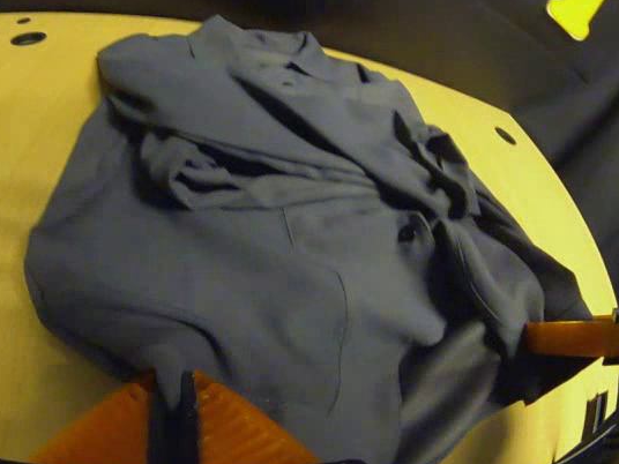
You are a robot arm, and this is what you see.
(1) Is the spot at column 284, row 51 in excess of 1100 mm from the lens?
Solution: No
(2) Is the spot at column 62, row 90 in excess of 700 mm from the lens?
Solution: No
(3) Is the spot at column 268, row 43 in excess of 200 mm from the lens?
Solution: Yes
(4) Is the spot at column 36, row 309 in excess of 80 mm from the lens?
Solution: Yes
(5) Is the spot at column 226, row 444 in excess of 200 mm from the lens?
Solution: No
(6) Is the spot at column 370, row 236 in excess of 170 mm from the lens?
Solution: Yes
